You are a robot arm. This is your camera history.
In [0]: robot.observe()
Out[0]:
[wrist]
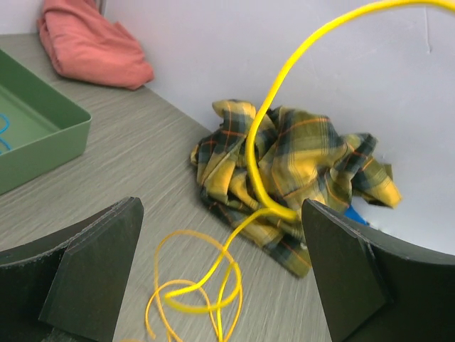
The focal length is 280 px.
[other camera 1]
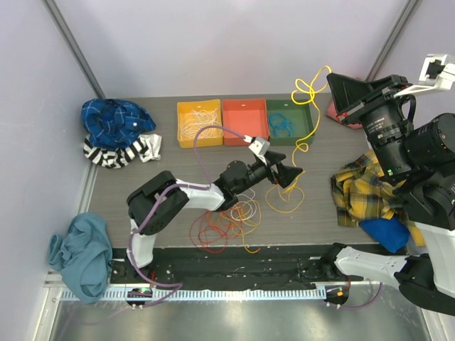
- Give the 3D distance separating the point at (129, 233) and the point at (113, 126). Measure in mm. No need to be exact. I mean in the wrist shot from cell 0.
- ~360 mm
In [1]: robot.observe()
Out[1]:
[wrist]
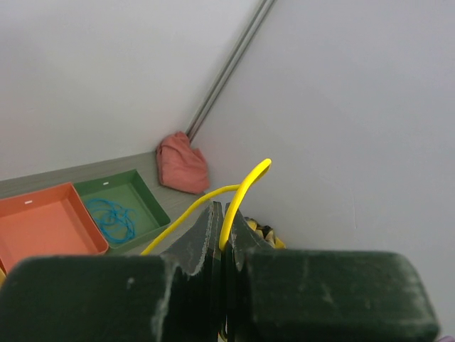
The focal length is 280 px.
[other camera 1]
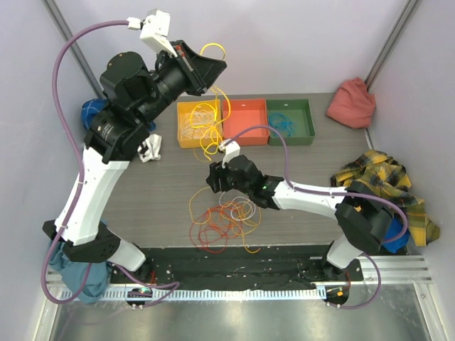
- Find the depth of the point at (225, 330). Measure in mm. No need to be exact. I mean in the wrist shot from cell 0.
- ~296 mm
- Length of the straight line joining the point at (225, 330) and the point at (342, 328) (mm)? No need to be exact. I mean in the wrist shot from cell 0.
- ~230 mm
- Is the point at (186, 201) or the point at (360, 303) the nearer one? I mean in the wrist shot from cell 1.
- the point at (360, 303)
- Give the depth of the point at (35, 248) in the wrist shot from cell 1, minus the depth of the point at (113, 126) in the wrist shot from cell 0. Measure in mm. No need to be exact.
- 152 mm
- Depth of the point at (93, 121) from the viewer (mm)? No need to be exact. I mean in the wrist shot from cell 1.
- ~704 mm
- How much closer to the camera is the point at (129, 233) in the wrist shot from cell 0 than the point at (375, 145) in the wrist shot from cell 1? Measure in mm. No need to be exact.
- 541 mm
